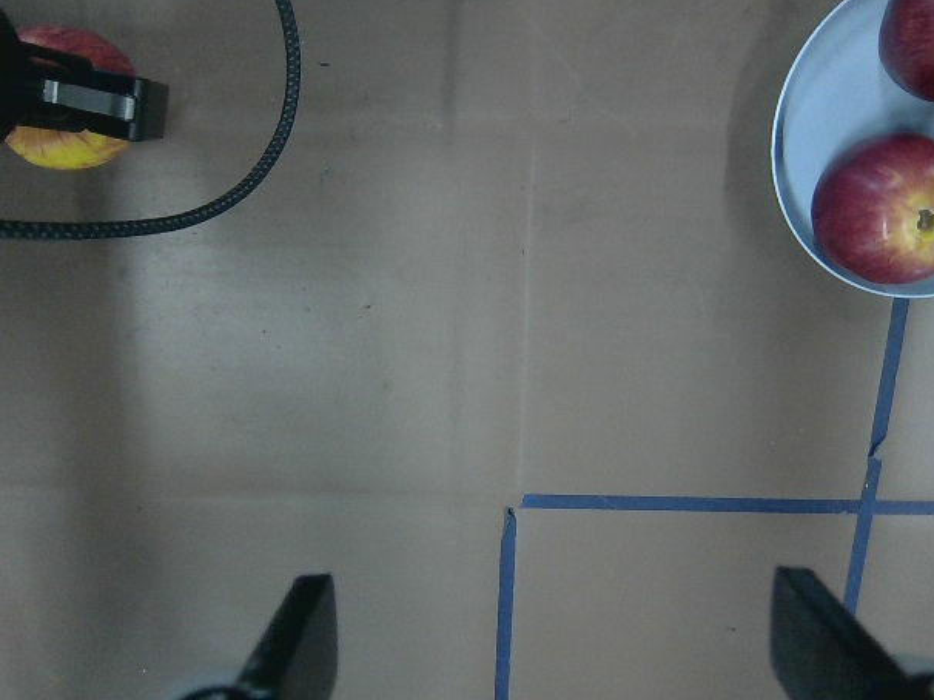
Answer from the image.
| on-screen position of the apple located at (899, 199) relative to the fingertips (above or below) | Above |
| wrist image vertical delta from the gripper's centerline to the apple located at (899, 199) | Up by 10.3 cm |
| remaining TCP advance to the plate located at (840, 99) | 26.4 cm |
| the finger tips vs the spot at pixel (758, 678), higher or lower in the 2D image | Higher |
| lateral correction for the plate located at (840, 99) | Right by 18.1 cm |
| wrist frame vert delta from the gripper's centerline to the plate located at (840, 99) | Up by 16.3 cm |
